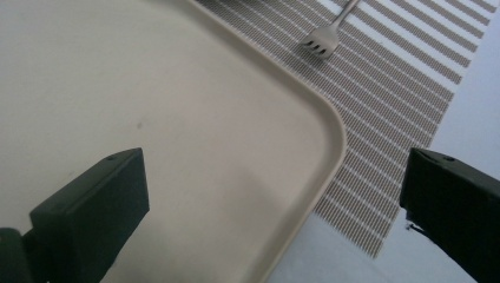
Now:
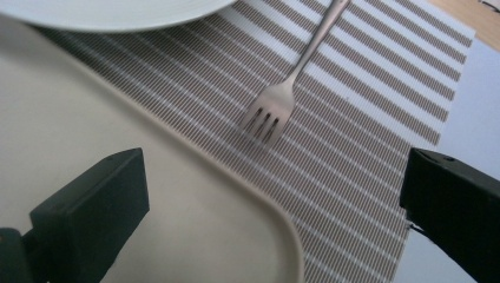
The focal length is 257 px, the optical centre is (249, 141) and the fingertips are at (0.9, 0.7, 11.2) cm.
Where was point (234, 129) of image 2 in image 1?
[291, 54]
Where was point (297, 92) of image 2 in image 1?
[340, 34]
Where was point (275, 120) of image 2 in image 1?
[322, 51]
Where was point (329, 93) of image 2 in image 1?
[366, 38]
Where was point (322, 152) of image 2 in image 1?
[360, 78]
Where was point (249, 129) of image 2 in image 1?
[302, 55]
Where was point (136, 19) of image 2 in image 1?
out of view
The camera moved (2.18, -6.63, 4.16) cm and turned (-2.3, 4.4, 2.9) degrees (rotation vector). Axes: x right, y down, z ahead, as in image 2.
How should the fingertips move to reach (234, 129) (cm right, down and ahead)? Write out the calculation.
In image 1: (291, 54)
Lens distortion: small
Without the rotation = (291, 54) rotated by (2.3, -4.4, -2.9) degrees = (267, 42)
Disparity in y = 42 − 129 = -87 px
Pixels from centre = 42 − 141 = -99 px
Depth = (focal length × move down − pixels from centre × move ahead) ÷ disparity = (257 × (-6.63) − (-99) × 4.16) ÷ (-87) = (-1703.91 − (-411.84)) ÷ (-87) = -1292.07 ÷ (-87) = 14.9 cm
Right of the camera = (x − centre x) × depth ÷ focal length = (234 − 249) × 14.9 ÷ 257 = -0.9 cm
Down from the camera = (y − centre y) × depth ÷ focal length = (129 − 141) × 14.9 ÷ 257 = -0.7 cm
From the fingertips = (right, down, depth) − fingertips = (-0.9, -0.7, 14.9) − (0.9, 0.7, 11.2) = (-1.8, -1.4, 3.7) cm
Between the fingers? no
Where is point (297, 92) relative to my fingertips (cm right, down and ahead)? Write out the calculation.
In image 1: (340, 34)
Lens distortion: small
Without the rotation = (340, 34) rotated by (2.3, -4.4, -2.9) degrees = (314, 20)
Disparity in y = 20 − 92 = -72 px
Pixels from centre = 20 − 141 = -121 px
Depth = (focal length × move down − pixels from centre × move ahead) ÷ disparity = (257 × (-6.63) − (-121) × 4.16) ÷ (-72) = (-1703.91 − (-503.36)) ÷ (-72) = -1200.55 ÷ (-72) = 16.7 cm
Right of the camera = (x − centre x) × depth ÷ focal length = (297 − 249) × 16.7 ÷ 257 = 3.1 cm
Down from the camera = (y − centre y) × depth ÷ focal length = (92 − 141) × 16.7 ÷ 257 = -3.2 cm
From the fingertips = (right, down, depth) − fingertips = (3.1, -3.2, 16.7) − (0.9, 0.7, 11.2) = (2.2, -3.9, 5.5) cm
Between the fingers? no
